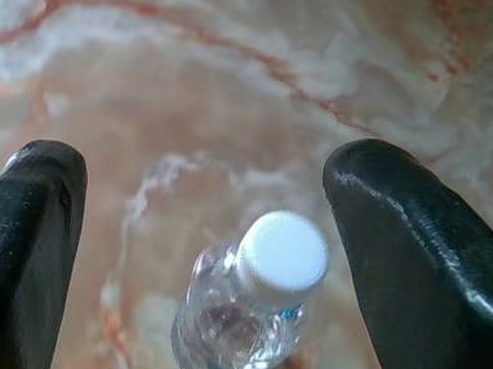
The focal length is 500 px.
Q1. Confirm or deny: the white cap @ x=282, y=254 is wider than 2.1 in. (yes/no)
A1. no

Q2. Estimate how far from the lens the white cap @ x=282, y=254 is. (in inches)
A2. The camera is 6.5 in from the white cap @ x=282, y=254.

